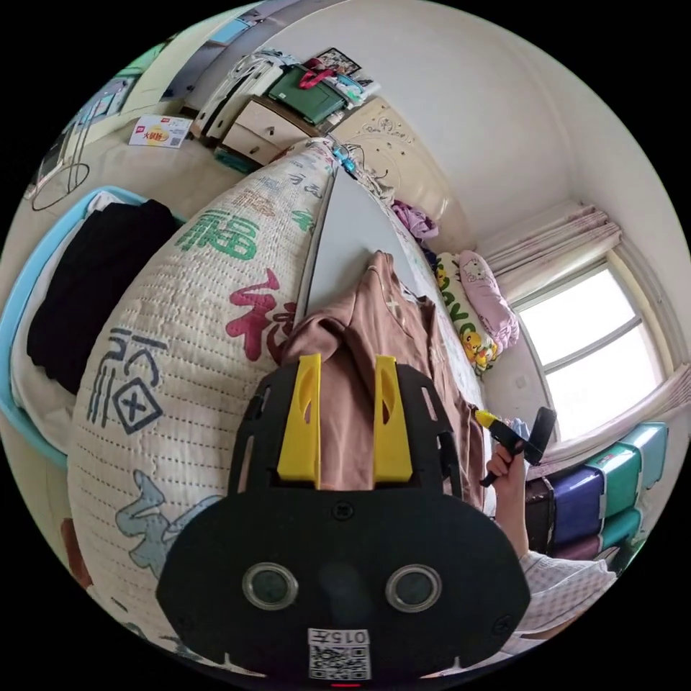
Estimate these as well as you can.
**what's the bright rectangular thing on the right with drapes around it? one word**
Window

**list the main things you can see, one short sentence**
There's a bed with a brown garment and a grey board on it, a blue-rimmed tub with dark cloth, storage bins, a window with curtains, a drawer cabinet, and a hand holding a second gripper.

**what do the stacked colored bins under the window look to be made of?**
Looks like plastic

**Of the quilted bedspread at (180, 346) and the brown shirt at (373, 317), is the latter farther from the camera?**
yes

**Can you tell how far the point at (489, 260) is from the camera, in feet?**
6.2 ft, roughly.

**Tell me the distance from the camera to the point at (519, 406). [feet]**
Roughly 4.5 ft.

